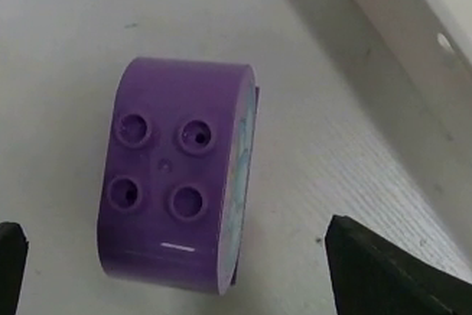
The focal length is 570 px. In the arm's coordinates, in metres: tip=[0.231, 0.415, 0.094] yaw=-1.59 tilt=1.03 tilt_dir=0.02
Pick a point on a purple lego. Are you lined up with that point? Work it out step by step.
Purple lego: pixel (181, 139)
Going straight down, the gripper lands at: (174, 232)
Gap right in the image ≈ 0.003 m
Gap up in the image ≈ 0.021 m
Image right, in the arm's axes = (cos(yaw), sin(yaw)) = (cos(-1.59), sin(-1.59)) = (-0.019, -1.000)
Image up, in the arm's axes = (-sin(yaw), cos(yaw)) = (1.000, -0.019)
Move = gap right × image right + gap up × image up = 0.003 × (-0.019, -1.000) + 0.021 × (1.000, -0.019) = (0.021, -0.003) m
Target = tip + move = (0.231, 0.415) + (0.021, -0.003) = (0.252, 0.412) m
Length of the move = √(0.021² + (-0.003)²) = 0.021 m
Lined up (within 0.02 m)? 0.021 ≥ 0.02, so no
